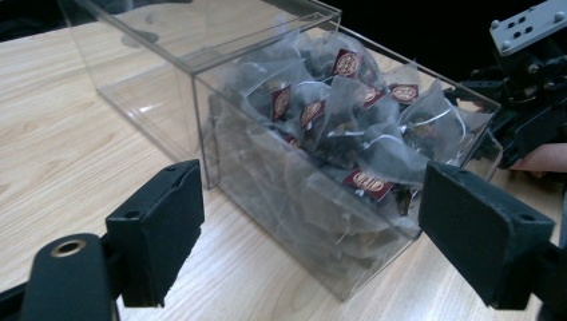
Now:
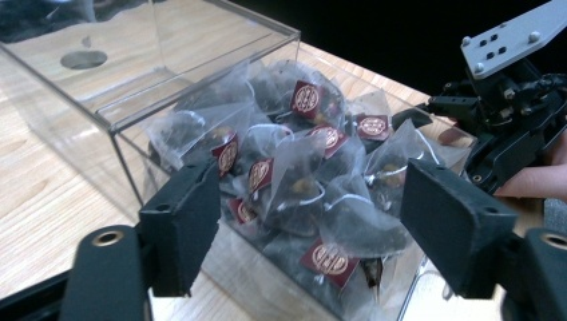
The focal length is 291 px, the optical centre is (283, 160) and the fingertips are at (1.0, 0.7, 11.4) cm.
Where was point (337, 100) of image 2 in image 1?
[373, 70]
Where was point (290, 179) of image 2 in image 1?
[334, 122]
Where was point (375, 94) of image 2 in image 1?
[407, 66]
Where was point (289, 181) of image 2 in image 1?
[334, 123]
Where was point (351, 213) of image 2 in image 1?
[386, 150]
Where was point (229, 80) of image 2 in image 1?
[281, 45]
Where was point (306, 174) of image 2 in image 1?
[349, 117]
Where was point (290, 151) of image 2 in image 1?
[338, 95]
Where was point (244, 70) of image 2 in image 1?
[293, 38]
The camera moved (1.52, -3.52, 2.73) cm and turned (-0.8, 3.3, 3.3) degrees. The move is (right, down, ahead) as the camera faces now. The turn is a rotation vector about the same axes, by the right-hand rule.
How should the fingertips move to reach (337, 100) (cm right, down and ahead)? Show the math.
Same point in image 1: (373, 70)
Lens distortion: small
With the camera's turn undone = (373, 70) rotated by (0.8, -3.3, -3.3) degrees = (350, 62)
Shift in y = 62 - 100 = -38 px
Pixels from centre = 62 - 160 = -98 px
Depth = (focal length · move down - pixels from centre · move ahead) / shift = (291 · (-3.52) - (-98) · 2.73) / (-38) = (-1024.32 - (-267.54)) / (-38) = -756.78 / (-38) = 19.9 cm
Right of the camera = (x - centre x) · depth / focal length = (337 - 283) · 19.9 / 291 = 3.7 cm
Down from the camera = (y - centre y) · depth / focal length = (100 - 160) · 19.9 / 291 = -4.1 cm
From the fingertips = (right, down, depth) - fingertips = (3.7, -4.1, 19.9) - (1.0, 0.7, 11.4) = (2.7, -4.8, 8.5) cm
Is that point where the fingertips would close? no
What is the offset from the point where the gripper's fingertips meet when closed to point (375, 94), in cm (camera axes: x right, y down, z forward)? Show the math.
Same point in image 1: (407, 66)
Lens distortion: small
With the camera's turn undone = (407, 66) rotated by (0.8, -3.3, -3.3) degrees = (383, 57)
Shift in y = 57 - 94 = -37 px
Pixels from centre = 57 - 160 = -103 px
Depth = (focal length · move down - pixels from centre · move ahead) / shift = (291 · (-3.52) - (-103) · 2.73) / (-37) = (-1024.32 - (-281.19)) / (-37) = -743.13 / (-37) = 20.1 cm
Right of the camera = (x - centre x) · depth / focal length = (375 - 283) · 20.1 / 291 = 6.4 cm
Down from the camera = (y - centre y) · depth / focal length = (94 - 160) · 20.1 / 291 = -4.6 cm
From the fingertips = (right, down, depth) - fingertips = (6.4, -4.6, 20.1) - (1.0, 0.7, 11.4) = (5.4, -5.3, 8.7) cm
Is that point where the fingertips would close? no
